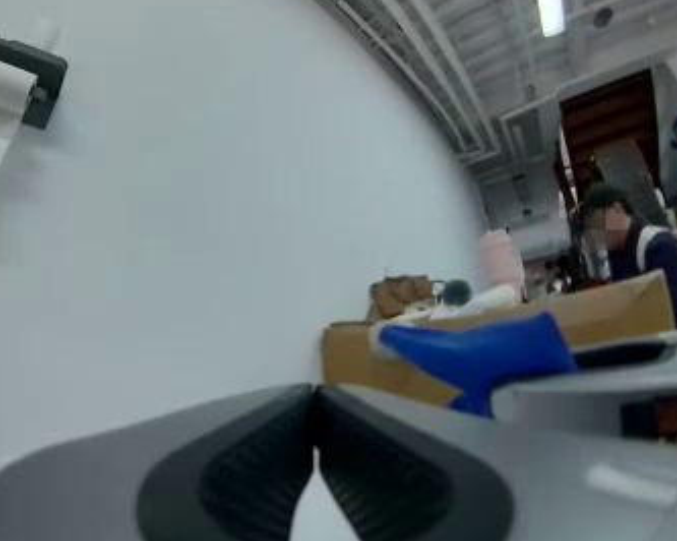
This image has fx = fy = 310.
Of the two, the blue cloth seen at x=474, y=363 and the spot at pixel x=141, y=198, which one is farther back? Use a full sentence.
Measured from the camera, the farther of the blue cloth seen at x=474, y=363 and the spot at pixel x=141, y=198 is the spot at pixel x=141, y=198.
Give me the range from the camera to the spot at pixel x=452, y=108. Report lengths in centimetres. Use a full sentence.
The camera sees the spot at pixel x=452, y=108 at a depth of 287.9 cm.
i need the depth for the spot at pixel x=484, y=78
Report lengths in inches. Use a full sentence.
Along the camera's viewing axis, the spot at pixel x=484, y=78 is 108.2 in out.
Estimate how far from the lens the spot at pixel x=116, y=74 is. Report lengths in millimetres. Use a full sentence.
The camera is separated from the spot at pixel x=116, y=74 by 495 mm.
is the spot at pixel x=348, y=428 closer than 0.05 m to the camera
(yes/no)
no
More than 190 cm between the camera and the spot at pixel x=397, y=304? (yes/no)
no
